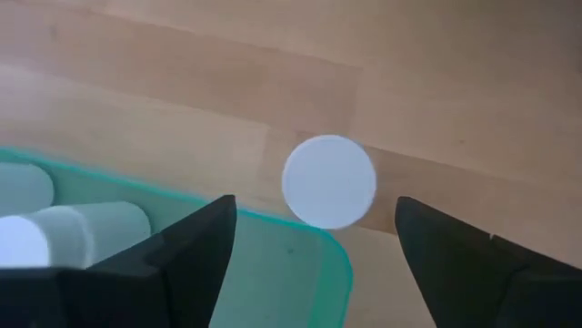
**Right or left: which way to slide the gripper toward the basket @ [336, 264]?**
With the gripper as reference, the basket @ [336, 264] sits to the right.

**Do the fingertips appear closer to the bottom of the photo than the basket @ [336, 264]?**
No.

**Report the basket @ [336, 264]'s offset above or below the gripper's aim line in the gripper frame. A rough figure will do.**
Relative to where the jaws point in the wrist view, the basket @ [336, 264] is 6 cm down.

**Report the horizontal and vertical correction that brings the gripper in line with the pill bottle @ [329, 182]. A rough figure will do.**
Depth aside, aligning with the pill bottle @ [329, 182] needs a move of 0 cm to the right and 1 cm up.

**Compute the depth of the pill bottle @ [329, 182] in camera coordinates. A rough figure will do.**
The pill bottle @ [329, 182] is at a depth of 11 cm.

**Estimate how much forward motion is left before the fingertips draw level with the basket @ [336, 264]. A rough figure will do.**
Depth-wise, along the approach, the basket @ [336, 264] lies in front of the fingers by 5 cm.

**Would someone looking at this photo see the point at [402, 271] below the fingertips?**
Yes.

